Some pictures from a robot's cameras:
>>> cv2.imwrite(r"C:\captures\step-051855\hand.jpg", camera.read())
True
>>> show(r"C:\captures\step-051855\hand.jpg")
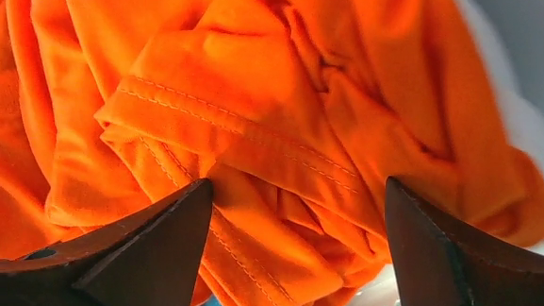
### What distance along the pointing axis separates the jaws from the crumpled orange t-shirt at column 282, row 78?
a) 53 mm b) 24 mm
b

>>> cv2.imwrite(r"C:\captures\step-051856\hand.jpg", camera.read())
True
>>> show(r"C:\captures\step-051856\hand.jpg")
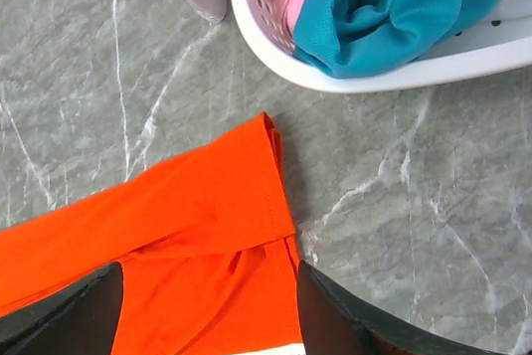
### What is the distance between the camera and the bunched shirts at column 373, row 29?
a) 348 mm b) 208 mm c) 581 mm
b

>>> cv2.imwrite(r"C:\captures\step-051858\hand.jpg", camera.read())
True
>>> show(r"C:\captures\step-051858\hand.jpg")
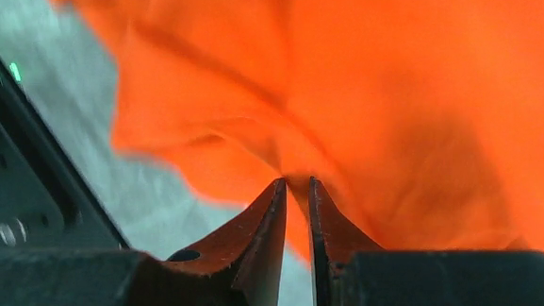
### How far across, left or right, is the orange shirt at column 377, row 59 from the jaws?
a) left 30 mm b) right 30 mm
b

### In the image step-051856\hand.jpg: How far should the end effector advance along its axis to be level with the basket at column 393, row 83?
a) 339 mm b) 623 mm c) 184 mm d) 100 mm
d

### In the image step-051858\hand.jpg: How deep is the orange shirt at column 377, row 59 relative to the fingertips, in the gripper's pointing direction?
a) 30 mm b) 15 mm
a

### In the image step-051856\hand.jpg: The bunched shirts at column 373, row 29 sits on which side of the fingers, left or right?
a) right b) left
a

